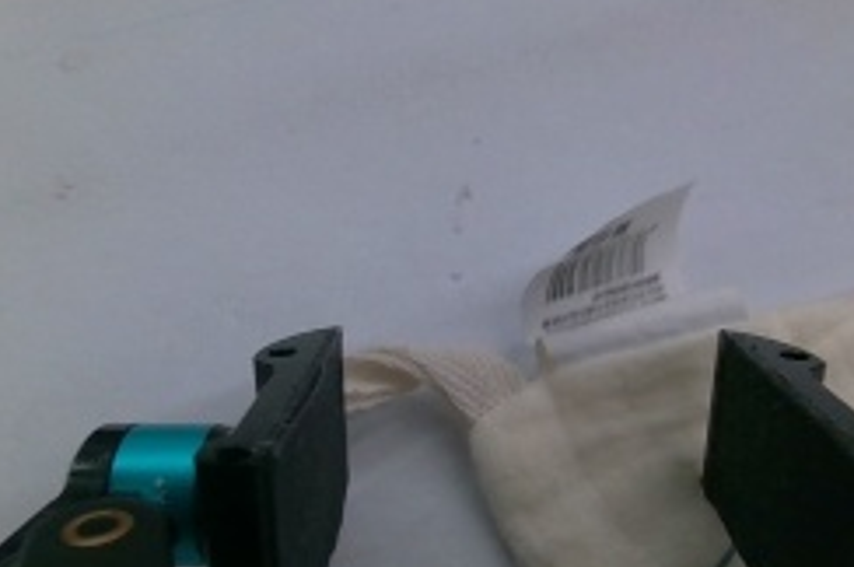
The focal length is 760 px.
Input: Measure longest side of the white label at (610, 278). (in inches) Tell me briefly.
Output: Taking its longest dimension, the white label at (610, 278) measures about 1 inch.
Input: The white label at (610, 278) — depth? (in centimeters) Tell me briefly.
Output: The white label at (610, 278) sits 11 centimeters from the camera.
